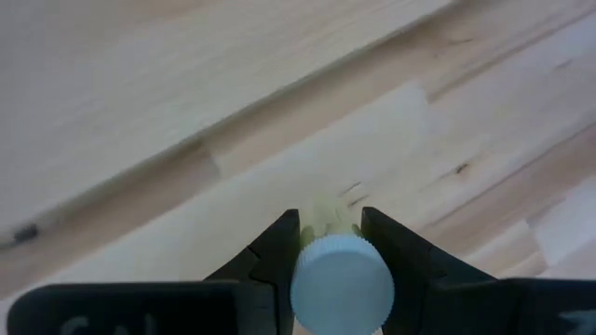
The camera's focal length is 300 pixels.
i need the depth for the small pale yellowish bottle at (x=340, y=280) 7cm
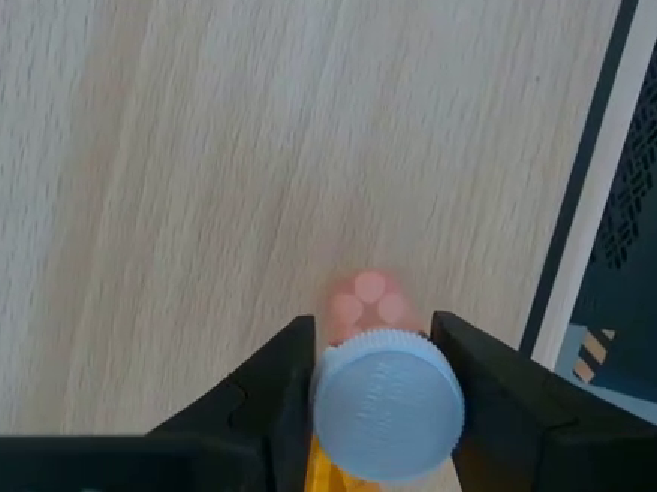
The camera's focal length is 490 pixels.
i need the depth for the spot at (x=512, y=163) 15cm
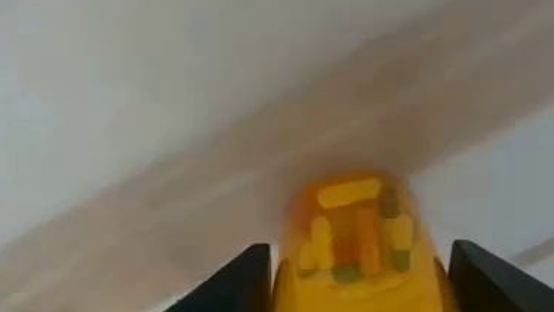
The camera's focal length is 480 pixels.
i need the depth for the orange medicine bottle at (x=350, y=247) 9cm
